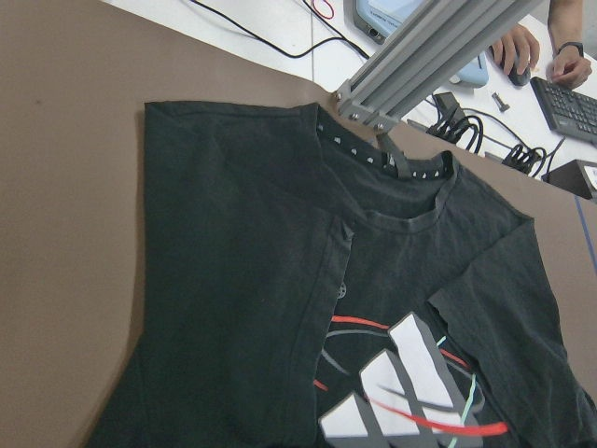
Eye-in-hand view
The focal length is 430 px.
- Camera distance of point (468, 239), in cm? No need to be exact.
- Around 47 cm.
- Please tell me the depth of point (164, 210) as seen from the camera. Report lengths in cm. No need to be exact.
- Its depth is about 30 cm.
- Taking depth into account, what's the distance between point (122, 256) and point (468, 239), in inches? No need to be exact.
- I'd say 14 in.
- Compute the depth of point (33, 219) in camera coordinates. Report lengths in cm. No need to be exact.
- The depth is 27 cm.
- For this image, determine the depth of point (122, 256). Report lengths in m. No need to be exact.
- The camera is 0.29 m from point (122, 256).
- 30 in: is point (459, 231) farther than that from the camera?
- No.
